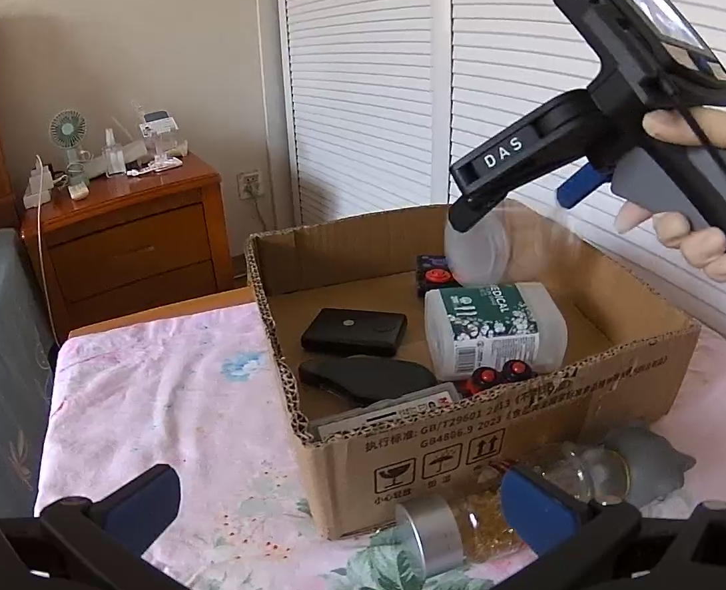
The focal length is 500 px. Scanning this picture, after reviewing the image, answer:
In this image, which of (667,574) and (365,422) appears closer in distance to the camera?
(667,574)

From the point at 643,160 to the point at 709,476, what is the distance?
202mm

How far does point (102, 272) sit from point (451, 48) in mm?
871

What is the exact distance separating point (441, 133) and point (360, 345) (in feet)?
2.065

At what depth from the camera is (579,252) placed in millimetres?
370

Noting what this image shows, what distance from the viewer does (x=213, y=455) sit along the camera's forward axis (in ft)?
0.942

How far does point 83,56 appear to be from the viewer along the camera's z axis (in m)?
1.104

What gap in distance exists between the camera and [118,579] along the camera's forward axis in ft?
0.198

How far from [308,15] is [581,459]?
132.1cm

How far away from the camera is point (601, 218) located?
2.034 ft

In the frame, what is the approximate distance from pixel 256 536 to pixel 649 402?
0.247 m

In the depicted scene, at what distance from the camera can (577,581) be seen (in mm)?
64

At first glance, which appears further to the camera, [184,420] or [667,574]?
[184,420]

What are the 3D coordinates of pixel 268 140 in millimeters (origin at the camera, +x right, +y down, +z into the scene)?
(-298, -505, 1534)

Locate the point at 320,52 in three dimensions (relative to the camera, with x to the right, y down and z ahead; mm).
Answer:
(-104, -644, 1201)

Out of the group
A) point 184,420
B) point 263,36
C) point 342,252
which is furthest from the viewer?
point 263,36

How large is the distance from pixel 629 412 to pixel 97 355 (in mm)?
405

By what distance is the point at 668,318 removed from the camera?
28.4 cm

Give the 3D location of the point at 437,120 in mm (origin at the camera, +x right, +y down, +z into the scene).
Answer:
(136, -317, 854)

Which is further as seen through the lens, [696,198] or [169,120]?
[169,120]

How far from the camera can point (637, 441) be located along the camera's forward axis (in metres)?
0.233

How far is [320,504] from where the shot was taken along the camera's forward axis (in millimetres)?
214

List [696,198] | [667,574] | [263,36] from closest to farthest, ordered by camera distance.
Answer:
[667,574]
[696,198]
[263,36]
